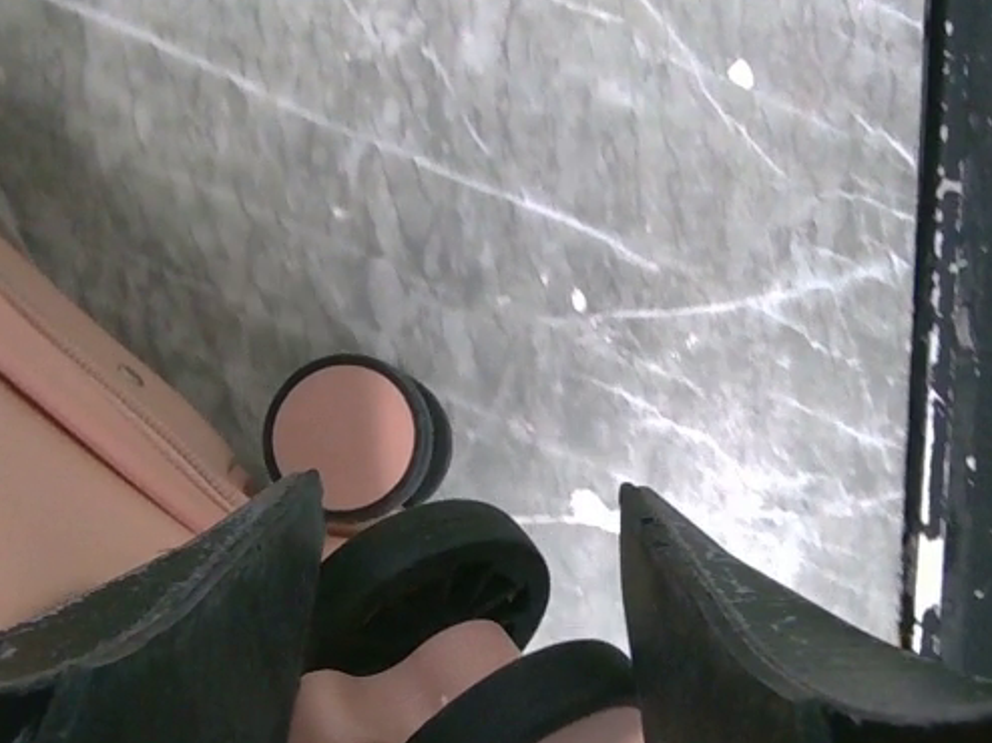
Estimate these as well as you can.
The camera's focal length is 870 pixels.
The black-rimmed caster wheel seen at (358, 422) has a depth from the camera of 0.248 m.
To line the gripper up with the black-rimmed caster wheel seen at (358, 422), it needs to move 0.037 m to the left.
